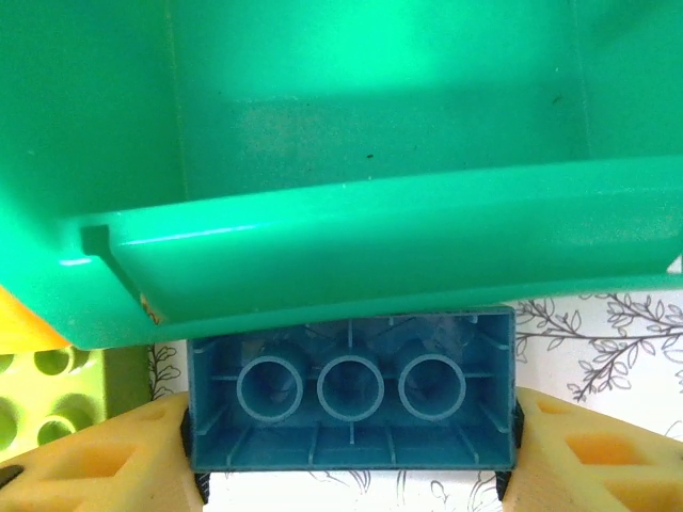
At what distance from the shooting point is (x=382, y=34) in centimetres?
10.2

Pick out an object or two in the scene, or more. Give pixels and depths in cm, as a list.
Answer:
- blue lego [353, 389]: 8.9 cm
- green bin [374, 139]: 10.3 cm
- lime green lego [43, 411]: 8.5 cm

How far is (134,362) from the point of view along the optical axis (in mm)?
98

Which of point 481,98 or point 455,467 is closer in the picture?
point 455,467

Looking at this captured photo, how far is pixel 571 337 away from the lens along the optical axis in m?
0.103

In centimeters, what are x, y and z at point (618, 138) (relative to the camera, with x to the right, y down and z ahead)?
(6.3, -2.7, 9.5)

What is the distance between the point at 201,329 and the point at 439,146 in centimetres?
7.0

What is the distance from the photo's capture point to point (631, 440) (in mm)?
70

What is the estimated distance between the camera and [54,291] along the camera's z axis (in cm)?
5.9

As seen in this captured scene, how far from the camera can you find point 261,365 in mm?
88

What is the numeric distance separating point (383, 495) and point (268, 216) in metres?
0.083

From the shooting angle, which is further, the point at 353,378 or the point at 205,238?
the point at 353,378

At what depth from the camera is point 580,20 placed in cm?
10.1

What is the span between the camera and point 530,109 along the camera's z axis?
4.02 inches

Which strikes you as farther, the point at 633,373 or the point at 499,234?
the point at 633,373

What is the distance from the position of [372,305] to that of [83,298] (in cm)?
4.5

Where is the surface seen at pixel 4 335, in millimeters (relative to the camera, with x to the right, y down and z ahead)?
(-54, 13, 66)

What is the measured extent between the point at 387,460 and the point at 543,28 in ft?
0.348
